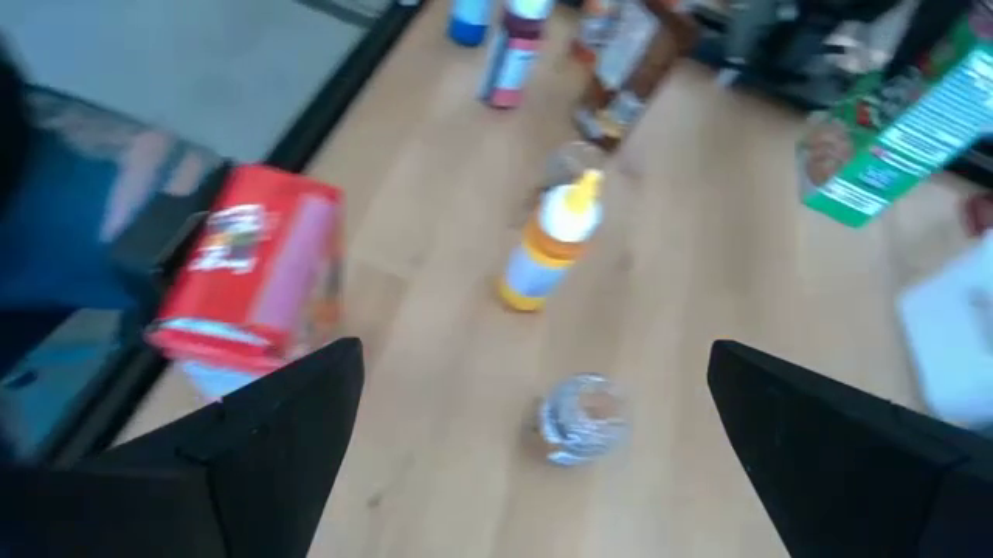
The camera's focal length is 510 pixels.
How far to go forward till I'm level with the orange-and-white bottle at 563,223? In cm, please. 15.2 centimetres
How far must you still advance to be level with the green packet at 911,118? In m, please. 0.193 metres
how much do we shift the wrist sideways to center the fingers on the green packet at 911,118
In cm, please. Right: 22.0 centimetres
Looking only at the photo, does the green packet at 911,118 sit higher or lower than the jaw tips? Higher
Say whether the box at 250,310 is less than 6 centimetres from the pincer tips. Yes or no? No
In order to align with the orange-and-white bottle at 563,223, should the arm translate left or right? Right
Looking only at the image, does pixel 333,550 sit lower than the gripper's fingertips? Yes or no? Yes
